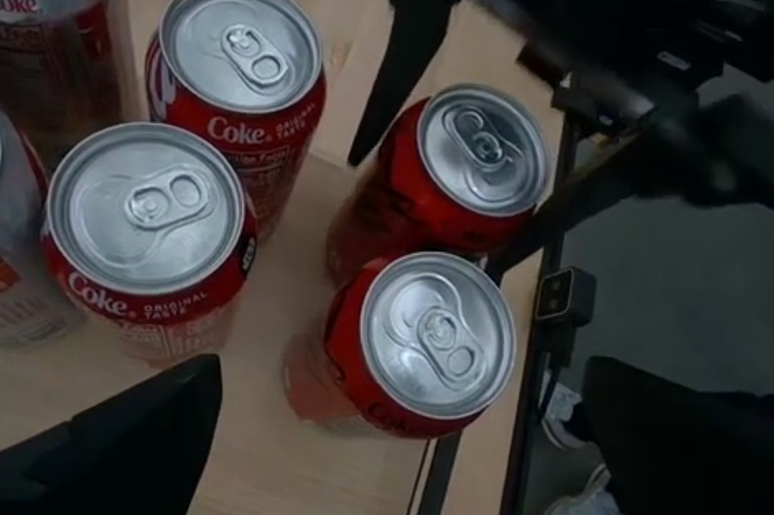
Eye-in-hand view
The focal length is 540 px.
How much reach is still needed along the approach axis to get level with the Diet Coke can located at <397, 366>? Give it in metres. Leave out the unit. 0.048
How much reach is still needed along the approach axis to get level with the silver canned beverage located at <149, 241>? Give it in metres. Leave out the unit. 0.052
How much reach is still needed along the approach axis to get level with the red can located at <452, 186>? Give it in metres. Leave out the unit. 0.093
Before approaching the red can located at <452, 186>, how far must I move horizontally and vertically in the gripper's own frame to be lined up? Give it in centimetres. 2.2 right / 2.5 up
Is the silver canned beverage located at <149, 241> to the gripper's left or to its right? left
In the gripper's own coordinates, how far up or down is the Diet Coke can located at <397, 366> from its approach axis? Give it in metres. 0.022 down
